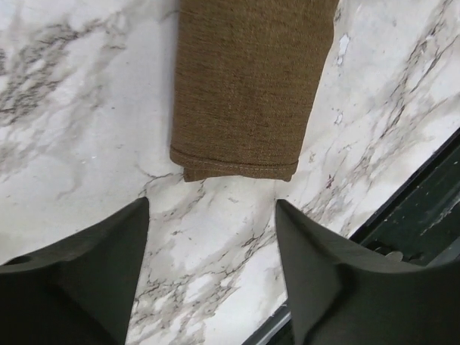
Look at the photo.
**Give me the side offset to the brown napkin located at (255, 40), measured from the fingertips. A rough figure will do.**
2 cm right

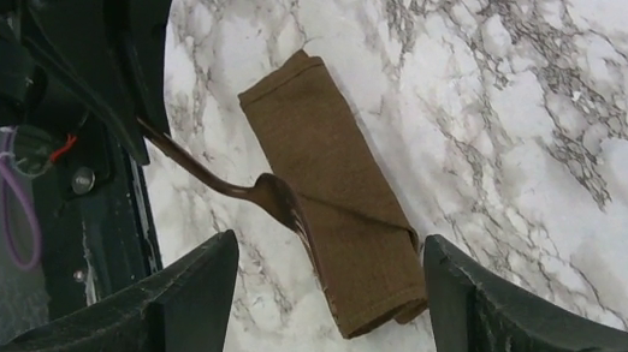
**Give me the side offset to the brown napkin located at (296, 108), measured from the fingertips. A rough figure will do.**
4 cm left

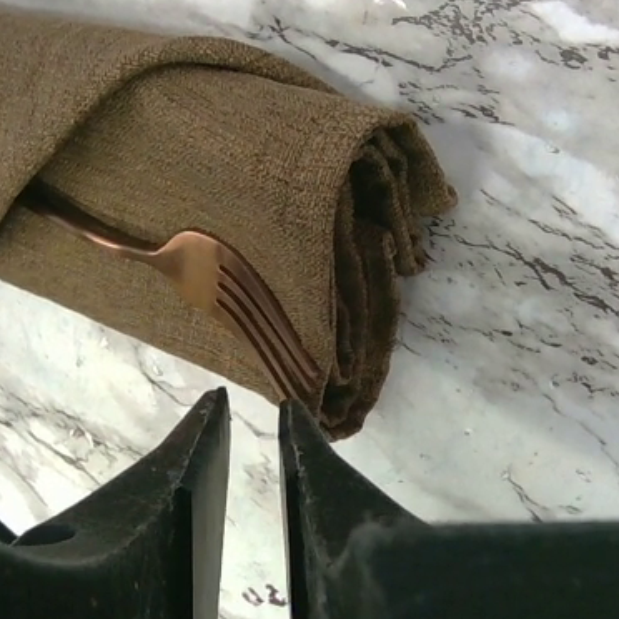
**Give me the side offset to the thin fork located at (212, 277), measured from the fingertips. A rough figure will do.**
1 cm left

